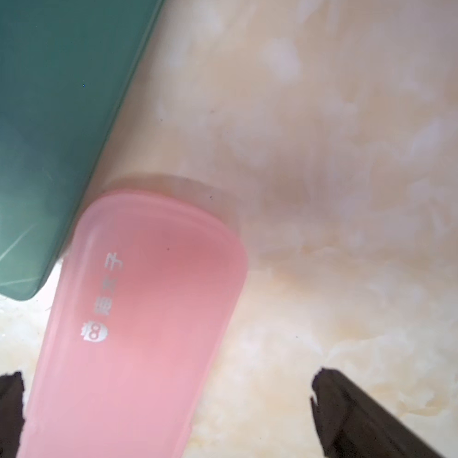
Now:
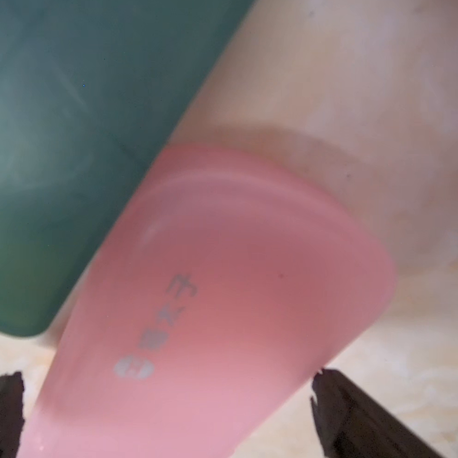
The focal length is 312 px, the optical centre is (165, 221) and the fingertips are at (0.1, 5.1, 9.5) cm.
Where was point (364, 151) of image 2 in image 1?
[214, 181]
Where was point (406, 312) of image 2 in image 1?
[291, 290]
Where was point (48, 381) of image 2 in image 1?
[39, 362]
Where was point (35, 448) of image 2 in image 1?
[32, 436]
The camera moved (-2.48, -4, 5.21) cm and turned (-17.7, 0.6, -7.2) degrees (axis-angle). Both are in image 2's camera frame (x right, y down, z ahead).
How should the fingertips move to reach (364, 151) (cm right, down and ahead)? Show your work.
In image 1: (214, 181)
Lens distortion: small
With the camera's turn undone = (214, 181) rotated by (17.7, -0.6, 7.2) degrees = (226, 83)
Shift in x = 226 - 364 = -138 px
Pixels from centre = 226 - 165 = 61 px
Depth = (focal length × move right - pixels from centre × move ahead) / shift = (312 × (-2.48) - 61 × 5.21) / (-138) = (-773.76 - 317.81) / (-138) = -1091.57 / (-138) = 7.9 cm
Right of the camera = (x - centre x) × depth / focal length = (364 - 165) × 7.9 / 312 = 5.0 cm
Down from the camera = (y - centre y) × depth / focal length = (151 - 221) × 7.9 / 312 = -1.8 cm
Offset = (right, down, depth) - fingertips = (5.0, -1.8, 7.9) - (0.1, 5.1, 9.5) = (4.9, -6.9, -1.6) cm
Is that point where the fingertips would close? no
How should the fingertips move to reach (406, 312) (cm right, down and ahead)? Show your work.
In image 1: (291, 290)
Lens distortion: small
With the camera's turn undone = (291, 290) rotated by (17.7, -0.6, 7.2) degrees = (281, 207)
Shift in x = 281 - 406 = -125 px
Pixels from centre = 281 - 165 = 116 px
Depth = (focal length × move right - pixels from centre × move ahead) / shift = (312 × (-2.48) - 116 × 5.21) / (-125) = (-773.76 - 604.36) / (-125) = -1378.12 / (-125) = 11.0 cm
Right of the camera ≈ 8.5 cm
Down from the camera ≈ 3.0 cm
Offset = (right, down, depth) - fingertips = (8.5, 3.0, 11.0) - (0.1, 5.1, 9.5) = (8.4, -2.1, 1.5) cm
Is that point where the fingertips would close? no
